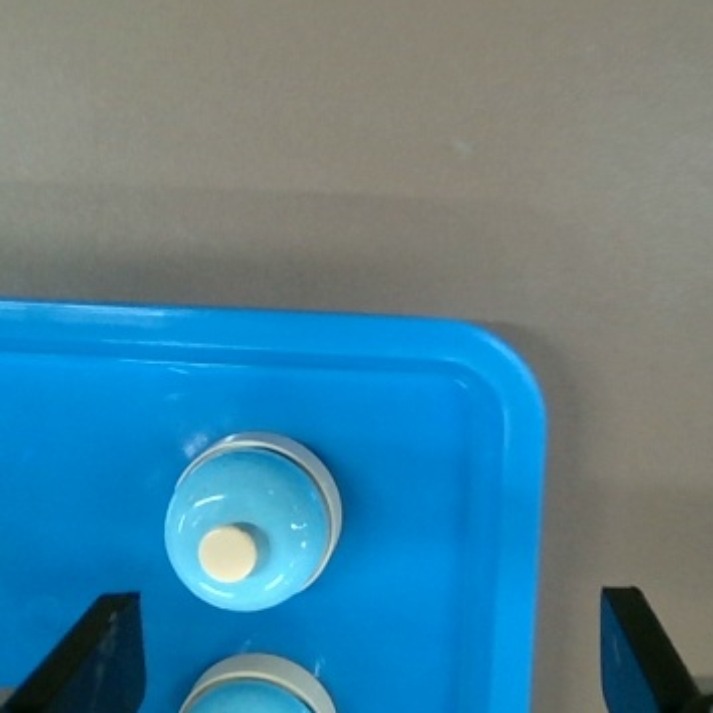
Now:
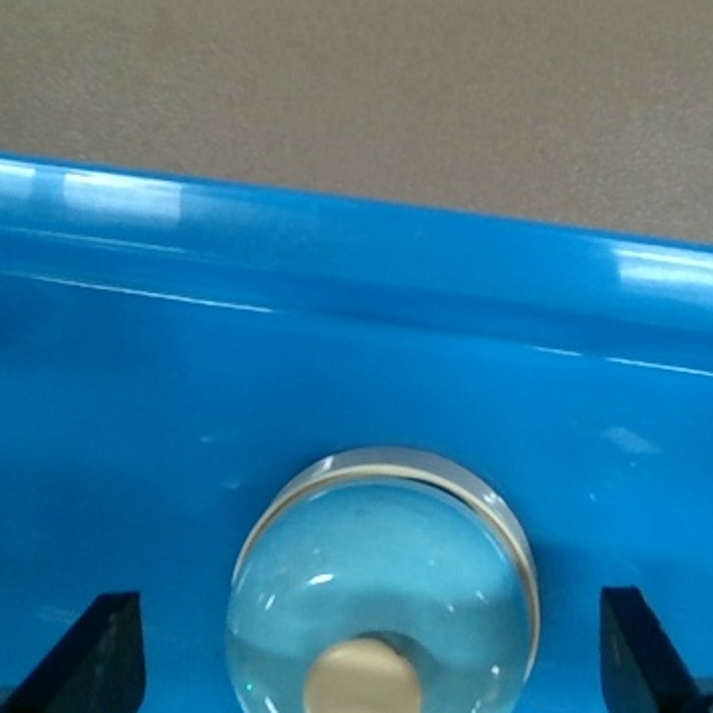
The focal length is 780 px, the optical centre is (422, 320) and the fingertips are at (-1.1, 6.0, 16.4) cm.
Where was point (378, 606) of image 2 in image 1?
[236, 509]
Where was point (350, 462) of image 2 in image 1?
[230, 441]
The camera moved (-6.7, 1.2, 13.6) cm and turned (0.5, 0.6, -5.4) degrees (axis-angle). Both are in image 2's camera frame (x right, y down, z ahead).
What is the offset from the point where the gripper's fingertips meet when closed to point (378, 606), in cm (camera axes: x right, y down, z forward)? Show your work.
In image 1: (236, 509)
Lens distortion: small
Corrected for the turn = (236, 509) rotated by (-0.5, -0.6, 5.4) degrees = (210, 498)
Disparity in x = 210 - 378 = -168 px
Pixels from centre = 210 - 422 = -212 px
Depth = (focal length * move right - pixels from centre * move ahead) / disparity = (780 * (-6.7) - (-212) * 13.6) / (-168) = (-5226 - (-2883.2)) / (-168) = -2342.8 / (-168) = 13.9 cm
Right of the camera = (x - centre x) * depth / focal length = (378 - 422) * 13.9 / 780 = -0.8 cm
Down from the camera = (y - centre y) * depth / focal length = (606 - 320) * 13.9 / 780 = 5.1 cm
Offset = (right, down, depth) - fingertips = (-0.8, 5.1, 13.9) - (-1.1, 6.0, 16.4) = (0.3, -0.9, -2.5) cm
Between the fingers? maybe
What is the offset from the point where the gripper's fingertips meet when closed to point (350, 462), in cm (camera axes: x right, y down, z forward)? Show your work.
In image 1: (230, 441)
Lens distortion: small
Corrected for the turn = (230, 441) rotated by (-0.5, -0.6, 5.4) degrees = (210, 429)
Disparity in x = 210 - 350 = -140 px
Pixels from centre = 210 - 422 = -212 px
Depth = (focal length * move right - pixels from centre * move ahead) / disparity = (780 * (-6.7) - (-212) * 13.6) / (-140) = (-5226 - (-2883.2)) / (-140) = -2342.8 / (-140) = 16.7 cm
Right of the camera = (x - centre x) * depth / focal length = (350 - 422) * 16.7 / 780 = -1.5 cm
Down from the camera = (y - centre y) * depth / focal length = (462 - 320) * 16.7 / 780 = 3.0 cm
Offset = (right, down, depth) - fingertips = (-1.5, 3.0, 16.7) - (-1.1, 6.0, 16.4) = (-0.4, -3.0, 0.3) cm
Between the fingers? no
